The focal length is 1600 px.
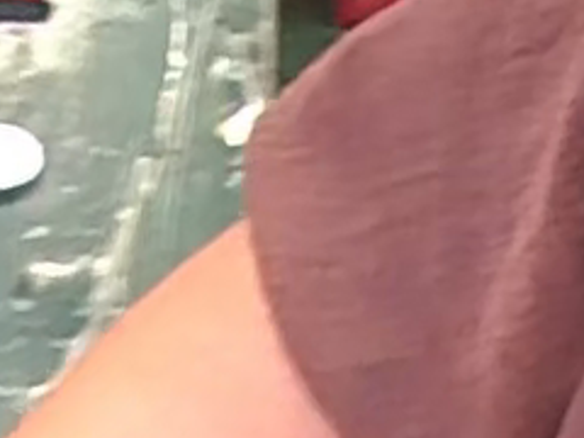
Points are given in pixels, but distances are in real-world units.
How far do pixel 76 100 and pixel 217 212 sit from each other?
0.203ft

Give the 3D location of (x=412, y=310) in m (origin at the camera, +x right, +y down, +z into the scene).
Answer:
(0.022, 0.017, 0.296)

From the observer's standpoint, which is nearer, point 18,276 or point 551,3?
point 551,3

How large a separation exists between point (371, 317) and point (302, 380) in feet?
0.059

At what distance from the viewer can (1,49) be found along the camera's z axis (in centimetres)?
49.0

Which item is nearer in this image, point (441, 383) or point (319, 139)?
point (441, 383)

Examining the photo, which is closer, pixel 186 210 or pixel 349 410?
pixel 349 410

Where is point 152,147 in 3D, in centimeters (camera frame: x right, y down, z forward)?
(-4.1, -2.1, 46.5)

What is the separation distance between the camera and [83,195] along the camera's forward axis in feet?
1.479

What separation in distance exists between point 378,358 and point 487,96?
0.181 feet

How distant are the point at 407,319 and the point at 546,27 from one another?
6.0cm

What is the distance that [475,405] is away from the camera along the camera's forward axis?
10.94 inches

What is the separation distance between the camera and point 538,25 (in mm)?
275

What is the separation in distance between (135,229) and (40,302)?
0.036m

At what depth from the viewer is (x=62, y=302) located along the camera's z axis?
42.1cm

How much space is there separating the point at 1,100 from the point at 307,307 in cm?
19.2

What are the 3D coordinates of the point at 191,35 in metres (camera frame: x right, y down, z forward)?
(-0.032, -0.059, 0.508)

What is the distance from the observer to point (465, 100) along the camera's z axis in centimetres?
28.7

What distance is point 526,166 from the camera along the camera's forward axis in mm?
273

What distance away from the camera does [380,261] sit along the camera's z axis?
1.001 feet

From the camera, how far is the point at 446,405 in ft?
0.942

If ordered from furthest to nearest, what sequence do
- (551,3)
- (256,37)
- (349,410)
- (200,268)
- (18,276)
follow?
(256,37), (18,276), (200,268), (349,410), (551,3)

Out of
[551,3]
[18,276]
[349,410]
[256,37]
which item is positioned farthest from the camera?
[256,37]
